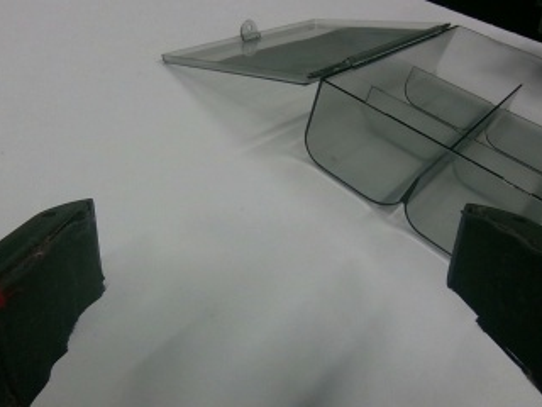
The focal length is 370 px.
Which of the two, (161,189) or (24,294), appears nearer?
(24,294)

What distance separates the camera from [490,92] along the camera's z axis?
0.972ft

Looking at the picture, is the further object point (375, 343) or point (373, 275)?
point (373, 275)

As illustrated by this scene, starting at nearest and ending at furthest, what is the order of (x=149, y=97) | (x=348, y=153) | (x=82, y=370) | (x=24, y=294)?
(x=24, y=294)
(x=82, y=370)
(x=348, y=153)
(x=149, y=97)

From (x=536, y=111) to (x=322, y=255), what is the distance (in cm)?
23.9

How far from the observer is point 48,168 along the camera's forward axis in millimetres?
162

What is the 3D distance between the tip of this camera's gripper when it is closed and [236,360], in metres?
0.046

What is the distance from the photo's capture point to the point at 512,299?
0.254 feet

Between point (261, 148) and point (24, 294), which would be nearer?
point (24, 294)

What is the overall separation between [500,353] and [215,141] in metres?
0.157

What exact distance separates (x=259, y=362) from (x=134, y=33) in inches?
10.44

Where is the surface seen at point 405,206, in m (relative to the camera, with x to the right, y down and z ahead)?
(0.063, 0.001, 0.178)

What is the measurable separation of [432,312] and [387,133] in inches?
3.09

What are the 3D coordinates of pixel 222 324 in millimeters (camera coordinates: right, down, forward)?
(-17, 42, 128)

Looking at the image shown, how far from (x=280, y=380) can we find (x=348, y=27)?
0.353 m

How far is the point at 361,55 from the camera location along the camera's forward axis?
0.665ft

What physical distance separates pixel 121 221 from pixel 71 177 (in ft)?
0.118

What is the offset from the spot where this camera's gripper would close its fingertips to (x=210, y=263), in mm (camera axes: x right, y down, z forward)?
(-24, 16, 30)

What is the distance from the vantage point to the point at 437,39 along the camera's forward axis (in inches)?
10.49

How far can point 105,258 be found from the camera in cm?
13.6

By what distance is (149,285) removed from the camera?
13.2cm

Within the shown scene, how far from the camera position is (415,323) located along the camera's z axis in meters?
0.145

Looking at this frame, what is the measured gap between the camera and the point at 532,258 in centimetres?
7.3

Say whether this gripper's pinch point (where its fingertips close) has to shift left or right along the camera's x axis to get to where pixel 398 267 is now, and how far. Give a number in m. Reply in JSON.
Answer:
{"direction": "right", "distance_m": 0.055}

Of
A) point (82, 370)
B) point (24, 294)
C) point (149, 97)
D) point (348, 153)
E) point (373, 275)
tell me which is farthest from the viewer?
point (149, 97)

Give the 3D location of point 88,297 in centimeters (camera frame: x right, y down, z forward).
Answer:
(-4.2, 2.2, 8.1)

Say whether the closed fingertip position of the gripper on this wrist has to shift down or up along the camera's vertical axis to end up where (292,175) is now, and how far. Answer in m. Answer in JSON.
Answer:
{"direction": "up", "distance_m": 0.022}
